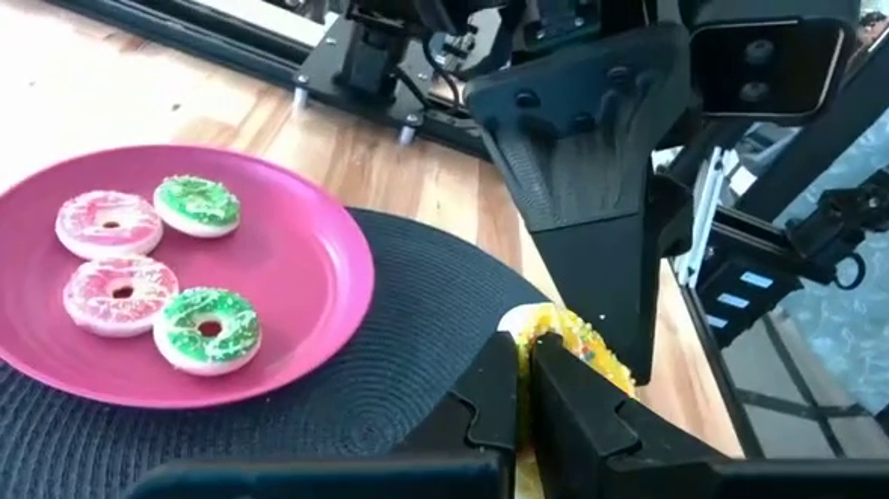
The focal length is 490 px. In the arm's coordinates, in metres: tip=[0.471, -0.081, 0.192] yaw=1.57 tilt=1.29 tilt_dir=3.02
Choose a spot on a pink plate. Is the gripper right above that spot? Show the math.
Pink plate: pixel (340, 287)
Where the gripper would land: below the picture
Gap right in the picture ≈ -0.054 m
Gap up in the picture ≈ 0.181 m
Picture right, in the arm's axes = (cos(yaw), sin(yaw)) = (cos(1.57), sin(1.57)) = (0.001, 1.000)
Picture up, in the arm's axes = (-sin(yaw), cos(yaw)) = (-1.000, 0.001)
Move = gap right × picture right + gap up × picture up = -0.054 × (0.001, 1.000) + 0.181 × (-1.000, 0.001) = (-0.181, -0.054) m
Goal = tip + move = (0.471, -0.081) + (-0.181, -0.054) = (0.290, -0.135) m
Length of the move = √((-0.181)² + (-0.054)²) = 0.189 m
Lined up (within 0.02 m)? 0.189 ≥ 0.02, so no
